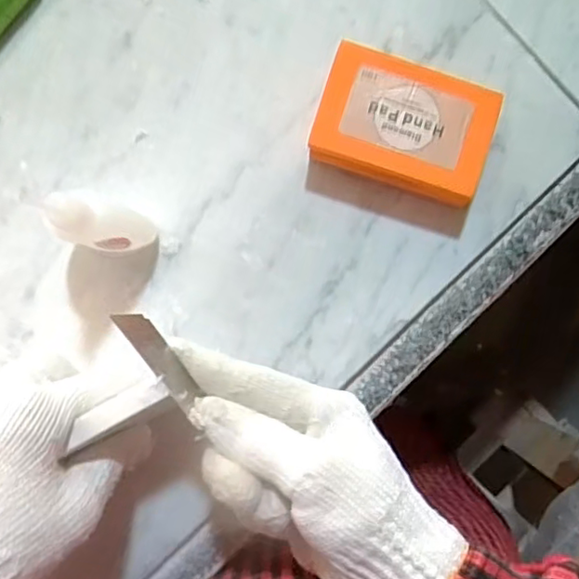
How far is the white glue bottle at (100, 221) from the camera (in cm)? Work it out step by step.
Opposite edges: (41, 209), (158, 238)
Physical size: about 5.9 cm
Size in pixels = sqrt((158 - 41)^2 + (238 - 209)^2) = 121 px
Focal length: about 620 px
Depth = focal length * physical size / size in pixels = 620 * 5.9 / 121 = 30.2 cm
